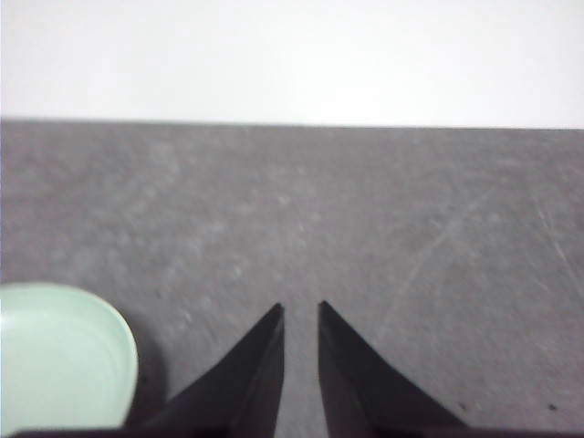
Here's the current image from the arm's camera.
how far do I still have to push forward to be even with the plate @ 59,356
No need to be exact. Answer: 0.12 m
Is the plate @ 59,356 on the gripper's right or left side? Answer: Left
